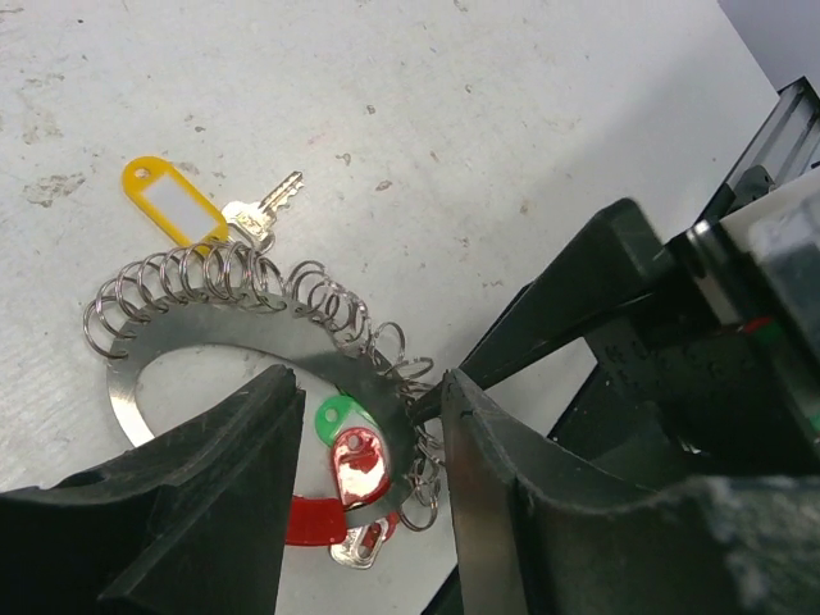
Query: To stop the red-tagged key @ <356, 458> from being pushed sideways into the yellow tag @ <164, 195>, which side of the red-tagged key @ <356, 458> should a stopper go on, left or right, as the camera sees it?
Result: left
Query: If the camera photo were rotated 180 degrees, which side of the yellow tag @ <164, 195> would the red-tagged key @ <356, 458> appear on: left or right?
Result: left
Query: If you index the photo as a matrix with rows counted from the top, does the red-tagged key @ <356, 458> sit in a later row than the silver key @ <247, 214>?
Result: yes
